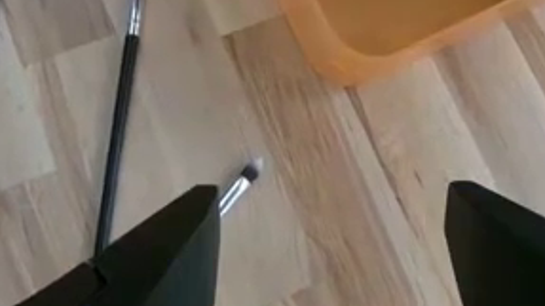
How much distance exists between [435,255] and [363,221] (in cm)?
3.5

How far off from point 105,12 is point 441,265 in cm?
19.0

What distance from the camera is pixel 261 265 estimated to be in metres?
0.268

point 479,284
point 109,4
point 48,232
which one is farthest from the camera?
point 109,4

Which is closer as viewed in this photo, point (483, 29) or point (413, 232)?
point (413, 232)

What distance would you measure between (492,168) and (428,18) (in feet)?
0.256

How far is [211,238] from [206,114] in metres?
0.184

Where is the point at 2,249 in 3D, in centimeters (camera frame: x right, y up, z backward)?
(-11.1, -4.0, -26.0)

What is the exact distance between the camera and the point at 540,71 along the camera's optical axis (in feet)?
0.967

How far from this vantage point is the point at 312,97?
0.283 metres

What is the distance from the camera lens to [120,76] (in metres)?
0.275

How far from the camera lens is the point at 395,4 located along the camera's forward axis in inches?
11.62

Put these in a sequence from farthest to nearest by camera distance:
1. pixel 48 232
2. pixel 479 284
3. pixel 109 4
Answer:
pixel 109 4
pixel 48 232
pixel 479 284

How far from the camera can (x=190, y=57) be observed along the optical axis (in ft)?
0.923

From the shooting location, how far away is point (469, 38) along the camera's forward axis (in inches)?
11.61

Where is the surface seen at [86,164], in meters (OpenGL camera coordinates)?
(-0.080, -0.004, -0.269)

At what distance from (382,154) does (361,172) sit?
0.013m

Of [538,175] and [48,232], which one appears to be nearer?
[48,232]

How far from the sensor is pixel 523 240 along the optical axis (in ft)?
0.263

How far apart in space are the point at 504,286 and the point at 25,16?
0.255 meters

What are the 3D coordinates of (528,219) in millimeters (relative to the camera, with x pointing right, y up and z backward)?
(36, -9, -87)

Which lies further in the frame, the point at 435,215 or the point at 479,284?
the point at 435,215

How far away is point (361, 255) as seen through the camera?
0.272 m
